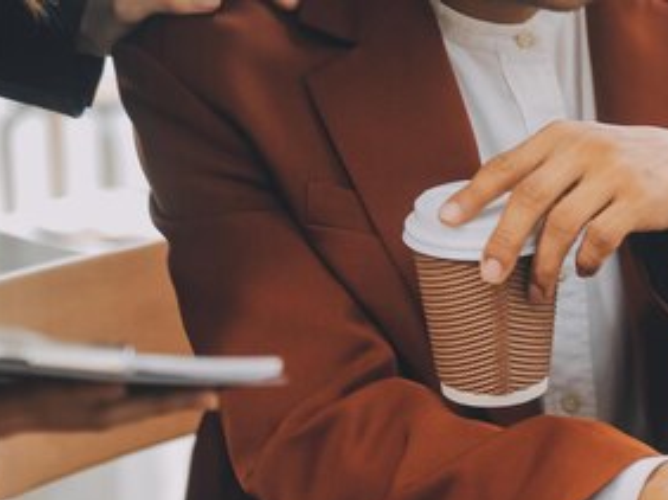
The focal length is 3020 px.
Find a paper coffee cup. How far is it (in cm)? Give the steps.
Location: (477, 311)
Endpoints: (429, 190), (515, 404)
Size in pixels = √((515 - 429)² + (404 - 190)²) = 231 px
Real size ≈ 11.2 cm
Distance = focal length · real size / size in pixels = 3020 · 11.2 / 231 = 146.4 cm
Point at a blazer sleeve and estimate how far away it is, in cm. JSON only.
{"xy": [342, 377], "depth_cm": 155.7}
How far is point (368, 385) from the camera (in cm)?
156.4
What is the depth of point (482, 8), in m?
1.70
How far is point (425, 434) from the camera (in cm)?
152.1
